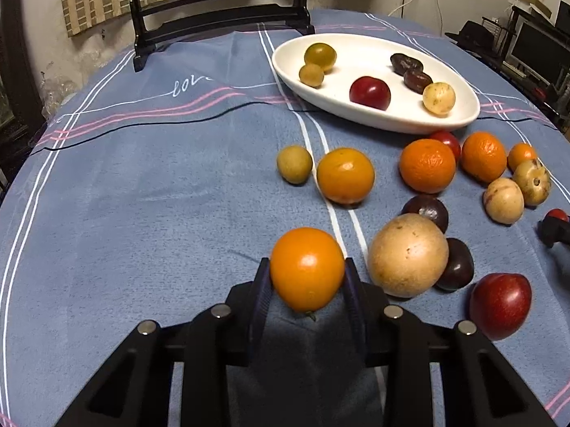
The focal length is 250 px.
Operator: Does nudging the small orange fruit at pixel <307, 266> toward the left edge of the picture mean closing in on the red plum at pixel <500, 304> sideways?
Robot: No.
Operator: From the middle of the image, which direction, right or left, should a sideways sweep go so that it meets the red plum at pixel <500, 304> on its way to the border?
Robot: Right.
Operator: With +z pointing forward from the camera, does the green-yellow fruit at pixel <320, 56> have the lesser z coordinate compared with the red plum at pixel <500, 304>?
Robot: No.
